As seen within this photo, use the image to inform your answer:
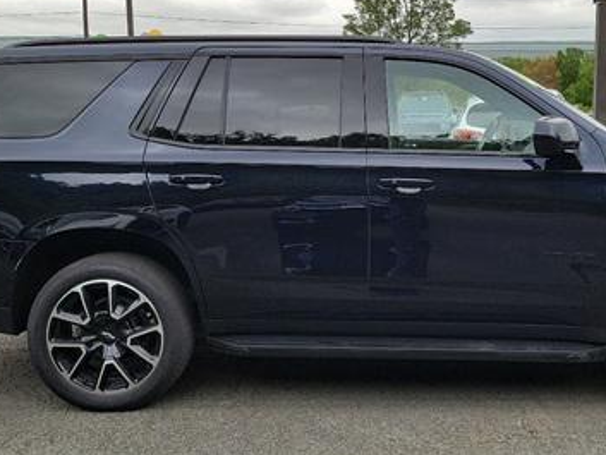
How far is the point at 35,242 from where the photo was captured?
4237 millimetres

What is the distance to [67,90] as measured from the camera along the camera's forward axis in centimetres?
437

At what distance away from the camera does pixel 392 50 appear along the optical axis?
163 inches

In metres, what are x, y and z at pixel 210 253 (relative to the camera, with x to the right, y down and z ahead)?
(-0.46, 0.13, 4.12)

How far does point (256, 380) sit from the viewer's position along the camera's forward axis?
15.2ft

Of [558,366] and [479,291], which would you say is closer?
[479,291]

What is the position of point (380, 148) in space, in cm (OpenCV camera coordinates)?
(39, -40, 401)

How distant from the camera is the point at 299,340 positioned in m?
4.14

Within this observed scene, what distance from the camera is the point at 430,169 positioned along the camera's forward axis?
12.9ft

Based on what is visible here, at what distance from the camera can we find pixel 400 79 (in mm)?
4094

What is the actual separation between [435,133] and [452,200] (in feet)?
1.18

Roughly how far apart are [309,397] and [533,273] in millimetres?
1349

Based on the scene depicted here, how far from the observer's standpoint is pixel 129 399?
4194 mm

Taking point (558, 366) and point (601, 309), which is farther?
point (558, 366)

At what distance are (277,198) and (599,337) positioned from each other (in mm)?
1757

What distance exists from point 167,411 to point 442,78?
7.21ft

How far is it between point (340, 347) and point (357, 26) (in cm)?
3336

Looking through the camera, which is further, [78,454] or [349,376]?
[349,376]

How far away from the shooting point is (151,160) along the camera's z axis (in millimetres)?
4144

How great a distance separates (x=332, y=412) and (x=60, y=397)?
4.54 feet

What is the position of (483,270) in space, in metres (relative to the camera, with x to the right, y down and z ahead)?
(0.89, 0.21, 3.92)
